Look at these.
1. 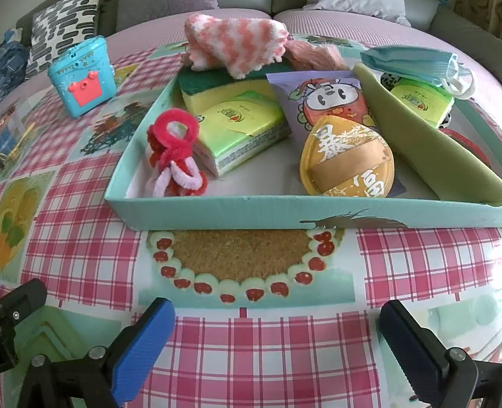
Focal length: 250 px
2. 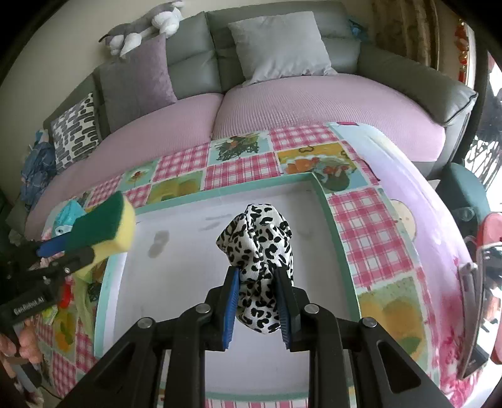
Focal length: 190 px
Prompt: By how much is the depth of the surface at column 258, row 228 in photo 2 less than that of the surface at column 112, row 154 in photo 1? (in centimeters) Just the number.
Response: 5.9

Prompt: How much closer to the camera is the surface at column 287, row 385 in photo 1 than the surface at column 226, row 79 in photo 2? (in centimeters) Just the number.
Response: 65.3

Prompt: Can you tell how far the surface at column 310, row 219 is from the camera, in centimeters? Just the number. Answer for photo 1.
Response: 11.6

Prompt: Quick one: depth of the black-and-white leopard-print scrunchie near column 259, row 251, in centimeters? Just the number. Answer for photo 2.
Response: 11.9

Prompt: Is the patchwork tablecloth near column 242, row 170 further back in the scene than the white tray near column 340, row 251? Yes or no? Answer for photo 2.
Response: Yes.

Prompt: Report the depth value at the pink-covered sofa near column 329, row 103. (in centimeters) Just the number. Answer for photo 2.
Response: 41.9

